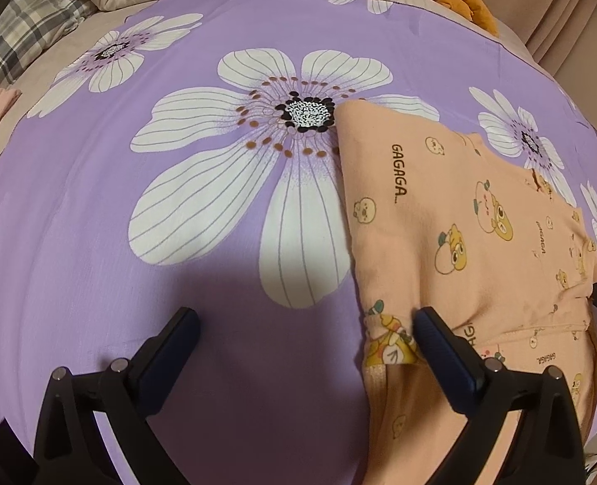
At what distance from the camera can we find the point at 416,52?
261 millimetres

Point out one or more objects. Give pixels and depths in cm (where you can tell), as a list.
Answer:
- small peach garment [455,224]: 11.8 cm
- purple flowered bedsheet [80,216]
- plaid blanket [22,36]

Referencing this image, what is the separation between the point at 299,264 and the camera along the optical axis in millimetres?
120

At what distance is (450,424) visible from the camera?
0.086m

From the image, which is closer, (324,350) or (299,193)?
(324,350)

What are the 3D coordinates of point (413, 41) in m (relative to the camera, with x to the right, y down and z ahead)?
(0.179, -0.320, 0.280)

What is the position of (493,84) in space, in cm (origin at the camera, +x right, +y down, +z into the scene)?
(33.7, -27.7, 28.3)

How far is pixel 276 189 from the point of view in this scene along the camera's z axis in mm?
134

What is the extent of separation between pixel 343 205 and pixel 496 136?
23.9 cm

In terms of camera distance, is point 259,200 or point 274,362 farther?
point 259,200

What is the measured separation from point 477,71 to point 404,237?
16.77 inches

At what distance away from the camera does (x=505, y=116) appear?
243 millimetres

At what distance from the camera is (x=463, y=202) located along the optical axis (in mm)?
129

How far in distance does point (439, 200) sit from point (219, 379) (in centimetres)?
13.8

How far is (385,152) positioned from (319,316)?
9.0 cm

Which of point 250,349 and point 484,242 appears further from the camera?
point 484,242

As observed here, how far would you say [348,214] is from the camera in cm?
12.7

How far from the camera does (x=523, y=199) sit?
0.548 ft
